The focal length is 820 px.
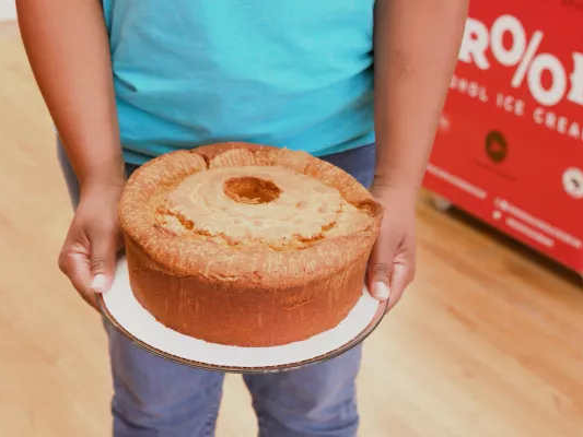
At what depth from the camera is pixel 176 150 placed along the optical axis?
0.87 meters

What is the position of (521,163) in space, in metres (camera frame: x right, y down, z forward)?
(0.54, -0.13, 1.98)

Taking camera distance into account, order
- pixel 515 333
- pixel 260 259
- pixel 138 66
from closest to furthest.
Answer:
pixel 260 259 < pixel 138 66 < pixel 515 333

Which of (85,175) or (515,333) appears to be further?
(515,333)

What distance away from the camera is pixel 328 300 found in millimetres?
745

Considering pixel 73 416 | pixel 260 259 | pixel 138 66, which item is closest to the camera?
pixel 260 259

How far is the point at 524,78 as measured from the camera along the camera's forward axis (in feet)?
6.18

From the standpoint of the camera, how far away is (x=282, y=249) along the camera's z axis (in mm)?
719

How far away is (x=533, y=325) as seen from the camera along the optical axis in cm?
189

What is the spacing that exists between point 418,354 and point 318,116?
104 centimetres

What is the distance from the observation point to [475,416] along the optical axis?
1.62 metres

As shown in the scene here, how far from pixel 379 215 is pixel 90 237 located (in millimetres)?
278

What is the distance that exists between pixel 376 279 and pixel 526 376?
1054mm

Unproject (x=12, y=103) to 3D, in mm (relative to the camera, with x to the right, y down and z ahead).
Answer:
(-1063, -440, 3099)

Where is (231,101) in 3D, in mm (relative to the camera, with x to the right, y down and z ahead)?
(-60, -117, 816)

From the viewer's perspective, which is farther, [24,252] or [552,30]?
[24,252]

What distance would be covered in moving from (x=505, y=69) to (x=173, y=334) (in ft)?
4.57

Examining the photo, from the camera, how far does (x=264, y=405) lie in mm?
1061

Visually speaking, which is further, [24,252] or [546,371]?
[24,252]

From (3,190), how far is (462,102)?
1.35 metres

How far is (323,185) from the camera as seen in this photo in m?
0.80

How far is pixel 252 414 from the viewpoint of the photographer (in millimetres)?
1601

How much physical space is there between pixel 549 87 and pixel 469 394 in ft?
2.27
